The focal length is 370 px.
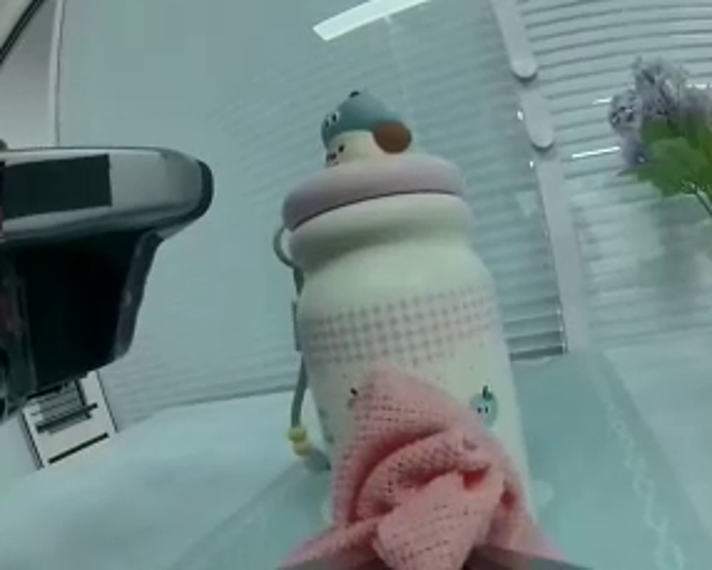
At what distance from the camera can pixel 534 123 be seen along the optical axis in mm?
442

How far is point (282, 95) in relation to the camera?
2.051ft

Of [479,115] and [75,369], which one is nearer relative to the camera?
[75,369]

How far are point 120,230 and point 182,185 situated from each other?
0.033 m

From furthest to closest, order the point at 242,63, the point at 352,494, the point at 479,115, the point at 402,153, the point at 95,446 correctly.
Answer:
the point at 242,63 > the point at 95,446 > the point at 479,115 > the point at 402,153 > the point at 352,494

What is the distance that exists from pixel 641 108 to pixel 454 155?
26.1 cm

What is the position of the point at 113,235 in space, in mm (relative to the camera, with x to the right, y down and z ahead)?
(-102, -24, 152)

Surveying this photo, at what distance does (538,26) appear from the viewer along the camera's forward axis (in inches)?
17.27

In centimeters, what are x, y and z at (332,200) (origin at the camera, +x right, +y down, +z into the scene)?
(-0.7, -2.5, 11.2)

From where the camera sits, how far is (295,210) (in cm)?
12.1

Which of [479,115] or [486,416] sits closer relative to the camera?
[486,416]

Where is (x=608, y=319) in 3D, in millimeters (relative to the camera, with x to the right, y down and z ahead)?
(331, 36, 424)

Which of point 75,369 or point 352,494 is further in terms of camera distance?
point 75,369

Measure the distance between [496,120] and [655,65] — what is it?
0.237 meters

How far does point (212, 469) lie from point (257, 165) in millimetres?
493

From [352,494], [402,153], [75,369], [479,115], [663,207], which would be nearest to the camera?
[352,494]

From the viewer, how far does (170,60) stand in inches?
29.32

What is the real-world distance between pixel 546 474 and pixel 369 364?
0.542 ft

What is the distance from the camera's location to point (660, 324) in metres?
0.395

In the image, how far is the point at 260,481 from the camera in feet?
0.938

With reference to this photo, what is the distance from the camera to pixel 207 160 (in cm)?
70.2

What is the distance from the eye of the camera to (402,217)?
10.9 cm

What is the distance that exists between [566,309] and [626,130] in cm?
23.5
